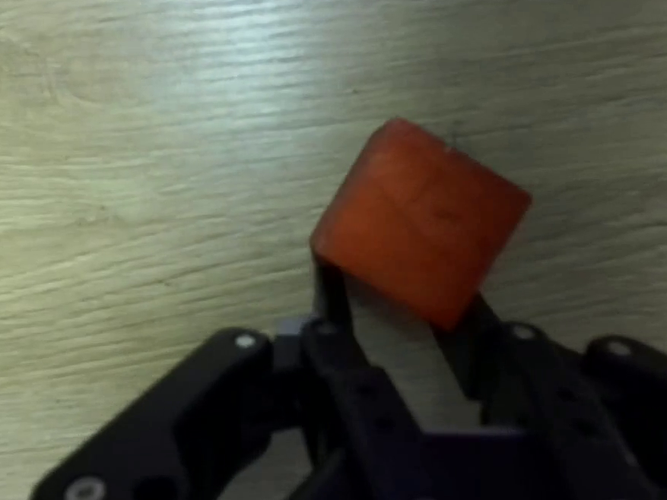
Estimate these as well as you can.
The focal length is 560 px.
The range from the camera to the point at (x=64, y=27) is 0.161 m.
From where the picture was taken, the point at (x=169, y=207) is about 0.169 m away.
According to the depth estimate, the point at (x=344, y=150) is 0.172 m from the camera.
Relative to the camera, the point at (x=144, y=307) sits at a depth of 0.170 m.
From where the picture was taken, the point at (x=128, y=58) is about 0.164 m away.
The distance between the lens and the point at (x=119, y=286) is 0.169 m.
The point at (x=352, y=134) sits 0.172 m from the camera.
